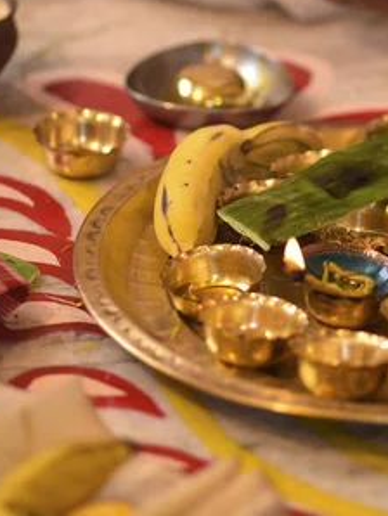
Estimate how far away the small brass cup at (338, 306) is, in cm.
139.7
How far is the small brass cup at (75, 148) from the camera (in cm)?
162.0
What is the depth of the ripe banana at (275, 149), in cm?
154.2
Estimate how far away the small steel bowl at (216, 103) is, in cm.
170.0
